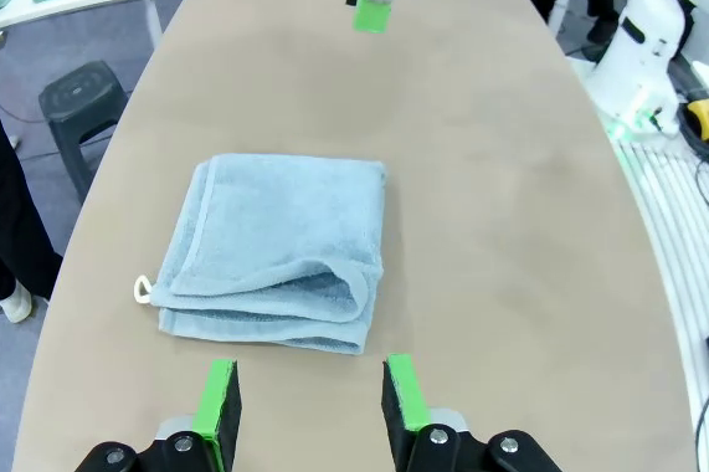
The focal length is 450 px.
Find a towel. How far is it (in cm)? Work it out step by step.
Pixel: (276, 251)
Edges: (172, 239), (379, 259)
Span in the image = √((379 − 172)² + (259 − 239)²) = 208 px
Actual span ≈ 18.4 cm
Depth = focal length × actual span ÷ span in the image = 450 × 18.4 ÷ 208 = 39.8 cm
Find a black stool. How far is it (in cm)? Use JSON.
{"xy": [82, 92], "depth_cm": 124.5}
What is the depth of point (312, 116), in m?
0.473
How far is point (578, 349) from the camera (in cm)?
33.3
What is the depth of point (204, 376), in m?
0.332
